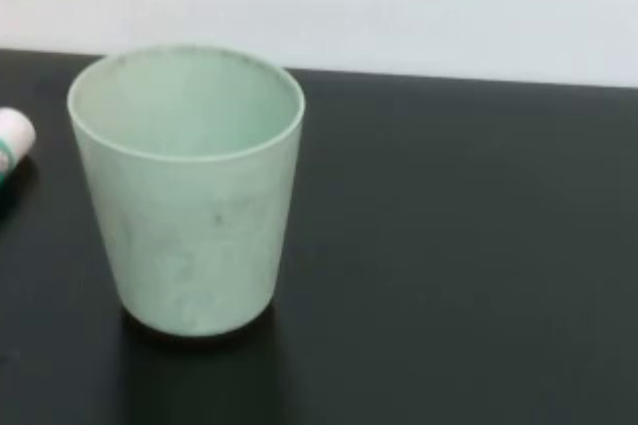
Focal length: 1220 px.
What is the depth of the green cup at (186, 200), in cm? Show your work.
True size ≈ 12.1 cm
Opposite edges: (186, 47), (186, 334)
Size in pixels = 334 - 47 = 287 px
Depth = focal length × true size / size in pixels = 1220 × 12.1 / 287 = 51.4 cm
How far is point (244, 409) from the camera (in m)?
0.483
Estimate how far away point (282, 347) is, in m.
0.513
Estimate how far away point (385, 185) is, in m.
0.613
